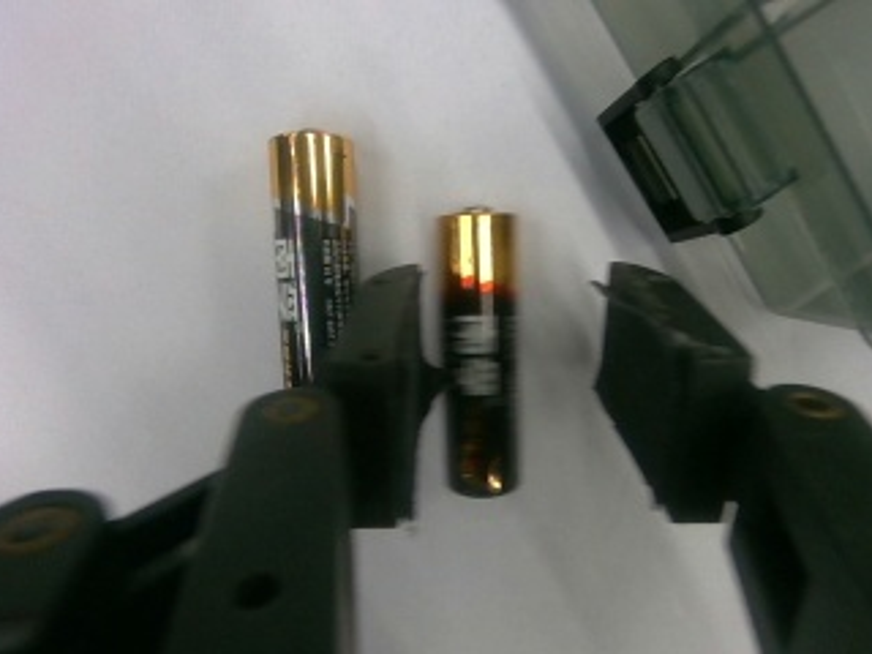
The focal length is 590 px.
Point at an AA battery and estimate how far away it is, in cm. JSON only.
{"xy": [312, 156], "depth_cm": 9.5}
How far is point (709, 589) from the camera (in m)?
0.12
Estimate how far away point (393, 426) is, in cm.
7.4
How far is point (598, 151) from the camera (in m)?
0.11
